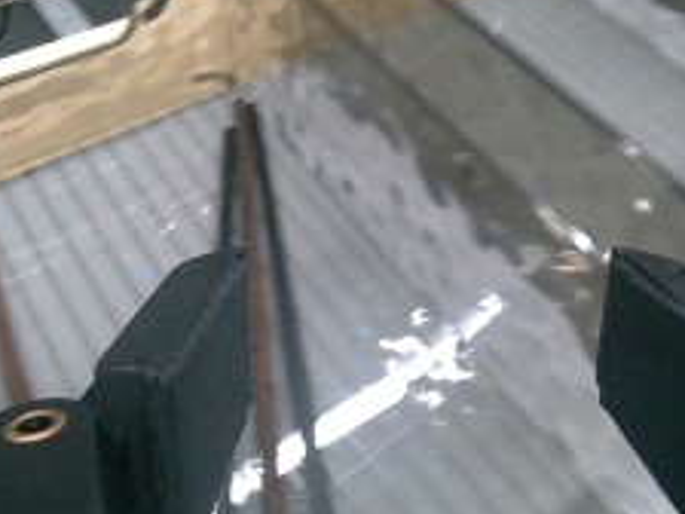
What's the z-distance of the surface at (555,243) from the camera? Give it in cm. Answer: The camera is 15.7 cm from the surface at (555,243).
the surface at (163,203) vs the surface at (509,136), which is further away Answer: The more distant is the surface at (163,203).
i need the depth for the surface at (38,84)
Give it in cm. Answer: It's about 24.4 cm away.
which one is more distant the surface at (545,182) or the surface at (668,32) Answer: Farther: the surface at (668,32)
